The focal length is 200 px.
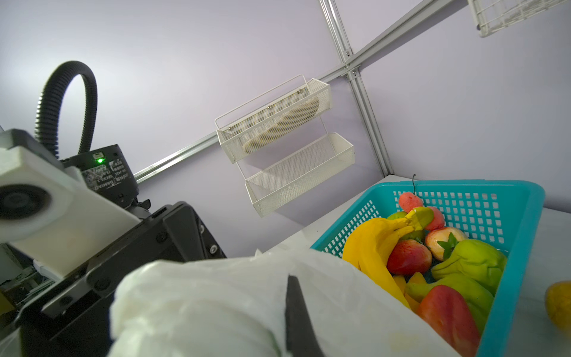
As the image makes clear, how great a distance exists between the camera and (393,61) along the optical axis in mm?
529

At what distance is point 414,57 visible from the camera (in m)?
0.472

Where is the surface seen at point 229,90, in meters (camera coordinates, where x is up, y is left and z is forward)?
(0.244, 0.166, 0.633)

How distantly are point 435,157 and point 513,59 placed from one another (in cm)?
26.1

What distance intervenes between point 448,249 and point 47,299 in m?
0.448

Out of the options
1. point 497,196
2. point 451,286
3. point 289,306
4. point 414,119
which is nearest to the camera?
point 289,306

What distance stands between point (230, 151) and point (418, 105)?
50.4 centimetres

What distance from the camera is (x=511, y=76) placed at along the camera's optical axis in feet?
1.088

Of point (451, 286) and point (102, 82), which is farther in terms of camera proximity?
point (102, 82)

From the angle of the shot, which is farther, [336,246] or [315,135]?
[315,135]

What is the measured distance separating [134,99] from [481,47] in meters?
0.819

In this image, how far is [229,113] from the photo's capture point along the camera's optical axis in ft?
2.087

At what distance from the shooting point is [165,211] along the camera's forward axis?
136mm

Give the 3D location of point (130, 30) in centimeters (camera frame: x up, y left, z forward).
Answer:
(37.5, 42.9, 56.4)

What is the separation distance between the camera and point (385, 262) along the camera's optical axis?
0.340m

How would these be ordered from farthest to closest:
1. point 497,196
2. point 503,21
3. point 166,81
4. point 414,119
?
1. point 166,81
2. point 414,119
3. point 497,196
4. point 503,21

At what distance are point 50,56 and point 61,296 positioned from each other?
30.09 inches

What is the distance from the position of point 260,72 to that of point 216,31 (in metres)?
0.167

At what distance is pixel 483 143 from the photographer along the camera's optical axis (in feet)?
1.370

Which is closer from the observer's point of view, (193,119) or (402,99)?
(402,99)

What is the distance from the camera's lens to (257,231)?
2.321 ft

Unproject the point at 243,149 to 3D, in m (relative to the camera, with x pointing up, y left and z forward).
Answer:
(0.059, 0.102, 0.533)

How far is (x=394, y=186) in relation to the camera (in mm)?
444
